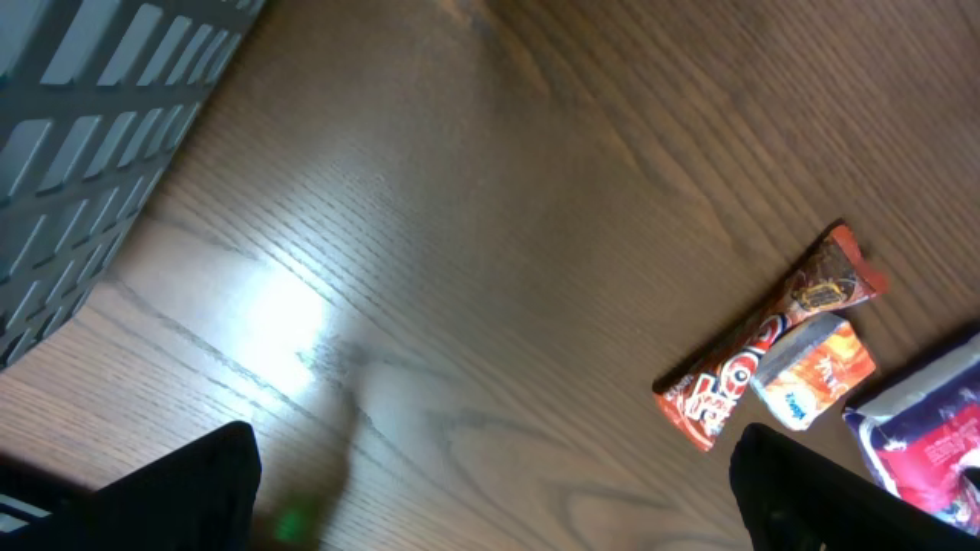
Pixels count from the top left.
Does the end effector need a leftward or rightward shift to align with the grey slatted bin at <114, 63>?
left
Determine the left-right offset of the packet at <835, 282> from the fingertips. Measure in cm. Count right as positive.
22
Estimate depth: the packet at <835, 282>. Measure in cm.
32
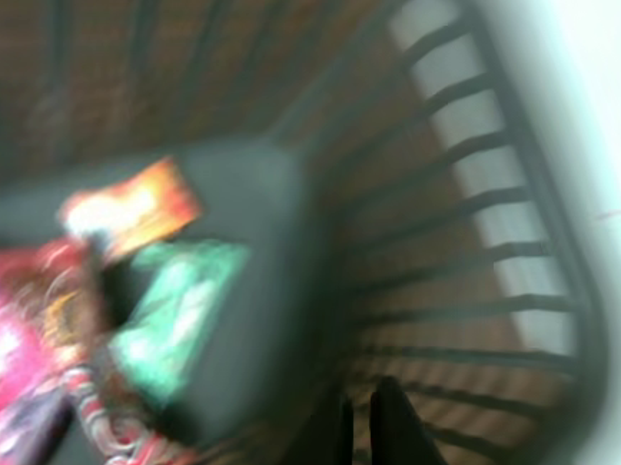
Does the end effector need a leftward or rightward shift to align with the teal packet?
left
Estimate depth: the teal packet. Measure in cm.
35
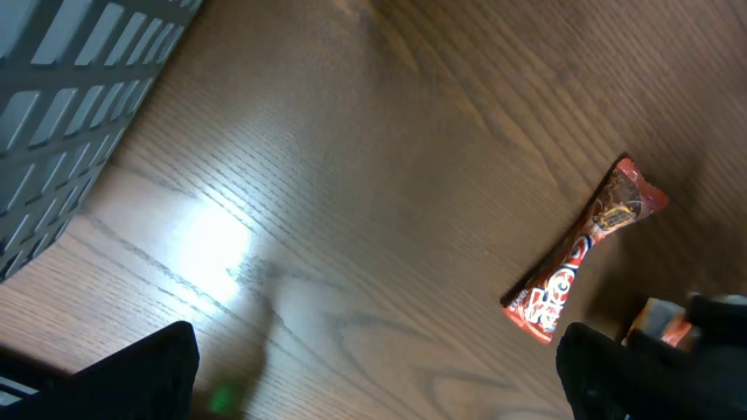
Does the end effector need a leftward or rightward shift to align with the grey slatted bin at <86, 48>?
left
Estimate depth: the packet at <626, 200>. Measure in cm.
33
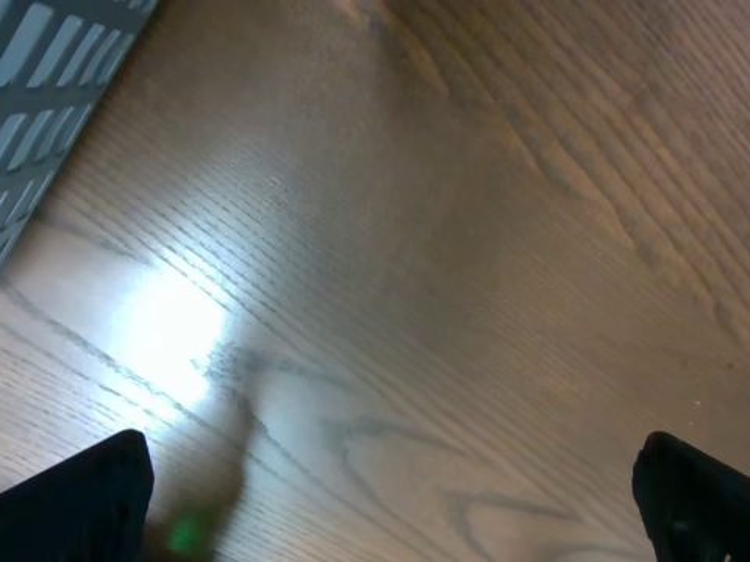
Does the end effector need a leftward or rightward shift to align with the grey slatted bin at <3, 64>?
left
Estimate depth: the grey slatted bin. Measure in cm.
15
